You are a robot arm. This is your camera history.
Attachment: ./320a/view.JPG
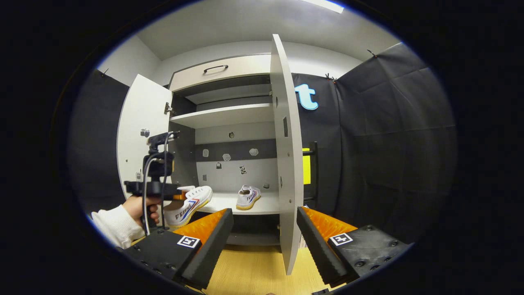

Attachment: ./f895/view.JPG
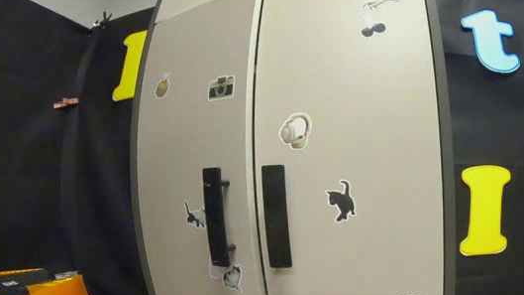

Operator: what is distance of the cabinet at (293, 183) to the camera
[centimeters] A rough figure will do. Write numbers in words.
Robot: Forty-two centimetres.
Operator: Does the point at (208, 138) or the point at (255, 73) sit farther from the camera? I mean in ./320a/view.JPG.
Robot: The point at (208, 138).
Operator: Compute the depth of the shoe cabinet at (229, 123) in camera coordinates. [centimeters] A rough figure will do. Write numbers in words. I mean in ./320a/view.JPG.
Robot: Sixty-nine centimetres.
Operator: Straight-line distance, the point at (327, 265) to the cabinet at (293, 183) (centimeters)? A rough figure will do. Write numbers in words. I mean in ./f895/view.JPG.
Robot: Thirteen centimetres.
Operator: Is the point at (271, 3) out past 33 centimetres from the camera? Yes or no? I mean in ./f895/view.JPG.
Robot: Yes.
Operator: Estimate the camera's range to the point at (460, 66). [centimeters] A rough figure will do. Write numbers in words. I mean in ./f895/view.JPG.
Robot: Eighty-four centimetres.
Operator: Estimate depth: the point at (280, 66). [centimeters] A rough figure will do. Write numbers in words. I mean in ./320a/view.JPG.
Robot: Twenty-one centimetres.
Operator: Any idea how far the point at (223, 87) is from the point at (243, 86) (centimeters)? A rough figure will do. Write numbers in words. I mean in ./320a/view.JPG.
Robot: Ten centimetres.
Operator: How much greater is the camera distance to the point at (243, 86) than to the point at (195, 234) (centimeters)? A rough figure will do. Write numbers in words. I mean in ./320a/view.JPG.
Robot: Forty-nine centimetres.
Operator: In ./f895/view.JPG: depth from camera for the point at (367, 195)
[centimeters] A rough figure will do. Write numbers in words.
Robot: Thirty-nine centimetres.
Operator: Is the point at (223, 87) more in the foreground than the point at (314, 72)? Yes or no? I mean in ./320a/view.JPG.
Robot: Yes.
